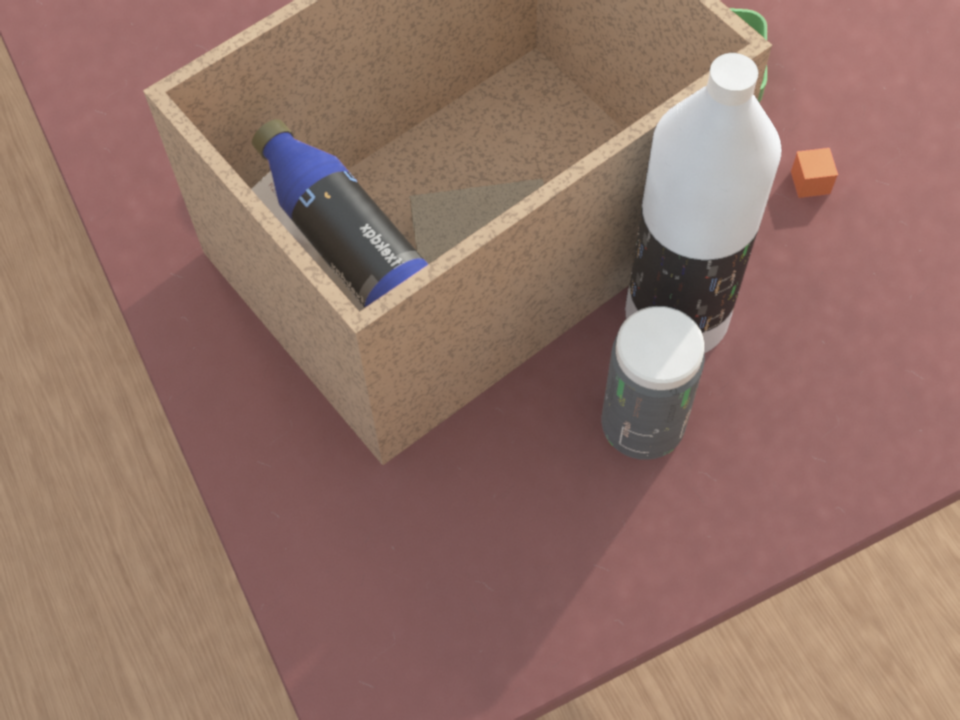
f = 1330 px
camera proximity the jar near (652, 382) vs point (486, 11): The jar near (652, 382)
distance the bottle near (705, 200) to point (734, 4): 454mm
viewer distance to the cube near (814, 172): 1157mm
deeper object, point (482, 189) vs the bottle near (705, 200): Point (482, 189)
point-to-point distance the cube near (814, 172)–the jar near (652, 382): 323mm
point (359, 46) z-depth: 1080mm
